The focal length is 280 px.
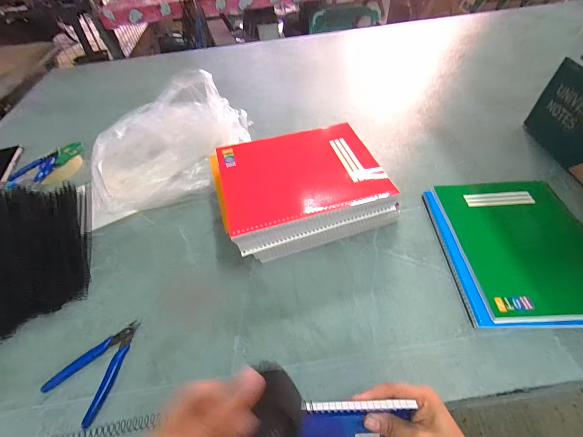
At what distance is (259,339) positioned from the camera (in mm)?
381

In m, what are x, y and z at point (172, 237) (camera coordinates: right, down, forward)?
(-0.218, 0.035, 0.510)

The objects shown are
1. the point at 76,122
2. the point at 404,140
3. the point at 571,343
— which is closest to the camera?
the point at 571,343

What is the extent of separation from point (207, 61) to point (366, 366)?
3.860ft

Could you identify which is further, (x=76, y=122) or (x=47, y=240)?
(x=76, y=122)

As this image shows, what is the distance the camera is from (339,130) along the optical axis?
520mm

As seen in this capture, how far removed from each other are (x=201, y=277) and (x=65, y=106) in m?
1.100

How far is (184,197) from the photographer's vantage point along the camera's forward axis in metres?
0.556

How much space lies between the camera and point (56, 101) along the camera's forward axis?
1053 millimetres

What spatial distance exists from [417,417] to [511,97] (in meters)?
0.819

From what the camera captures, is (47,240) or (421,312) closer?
(421,312)

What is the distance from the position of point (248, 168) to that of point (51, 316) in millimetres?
380

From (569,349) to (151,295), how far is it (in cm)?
57.0

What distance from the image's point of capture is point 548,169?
550 millimetres

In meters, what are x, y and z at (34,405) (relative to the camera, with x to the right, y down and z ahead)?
(-0.324, 0.236, 0.352)

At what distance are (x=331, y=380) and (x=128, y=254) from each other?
1.277 ft

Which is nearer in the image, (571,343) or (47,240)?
(571,343)

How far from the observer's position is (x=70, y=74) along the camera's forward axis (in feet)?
3.555

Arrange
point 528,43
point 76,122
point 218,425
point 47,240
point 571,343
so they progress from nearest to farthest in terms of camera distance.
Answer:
point 218,425 → point 571,343 → point 47,240 → point 528,43 → point 76,122

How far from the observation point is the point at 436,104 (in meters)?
0.740

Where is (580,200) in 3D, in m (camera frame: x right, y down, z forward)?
(0.514, -0.033, 0.495)

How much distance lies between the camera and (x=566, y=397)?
99.5 cm

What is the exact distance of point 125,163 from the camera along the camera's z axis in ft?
1.990
